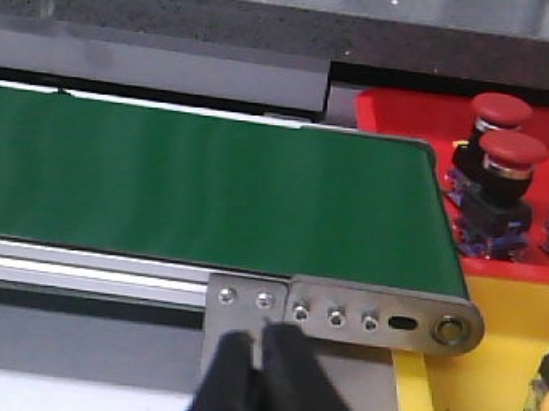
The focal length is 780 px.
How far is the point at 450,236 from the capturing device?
375 millimetres

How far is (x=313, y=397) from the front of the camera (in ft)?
0.304

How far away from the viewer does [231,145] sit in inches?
16.98

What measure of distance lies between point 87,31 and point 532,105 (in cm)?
36.4

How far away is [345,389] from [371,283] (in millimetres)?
72

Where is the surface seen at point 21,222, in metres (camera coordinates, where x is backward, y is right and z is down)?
(-0.340, -0.110, 0.007)

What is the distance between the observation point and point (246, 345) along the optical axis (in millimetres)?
108

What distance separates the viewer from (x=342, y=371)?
1.276 feet

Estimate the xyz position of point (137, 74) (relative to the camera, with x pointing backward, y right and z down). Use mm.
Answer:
(-653, -115, -110)

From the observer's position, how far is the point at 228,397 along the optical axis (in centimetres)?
9.3

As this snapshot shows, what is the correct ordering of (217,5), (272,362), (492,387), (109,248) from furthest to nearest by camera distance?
(217,5)
(492,387)
(109,248)
(272,362)

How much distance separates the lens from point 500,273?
42.0cm

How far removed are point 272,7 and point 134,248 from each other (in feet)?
1.031

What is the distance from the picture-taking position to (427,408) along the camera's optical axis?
331mm

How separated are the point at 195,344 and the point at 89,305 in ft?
0.202

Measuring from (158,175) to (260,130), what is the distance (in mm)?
83

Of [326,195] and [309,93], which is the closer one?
[326,195]

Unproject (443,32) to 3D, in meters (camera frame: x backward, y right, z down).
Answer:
(-0.588, 0.127, -0.130)

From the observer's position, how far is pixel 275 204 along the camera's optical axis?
0.381 metres

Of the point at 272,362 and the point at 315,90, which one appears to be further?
the point at 315,90

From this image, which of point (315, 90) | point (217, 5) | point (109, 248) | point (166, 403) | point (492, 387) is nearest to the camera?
point (109, 248)

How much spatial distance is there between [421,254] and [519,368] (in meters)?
0.095

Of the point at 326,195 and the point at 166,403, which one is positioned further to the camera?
the point at 326,195
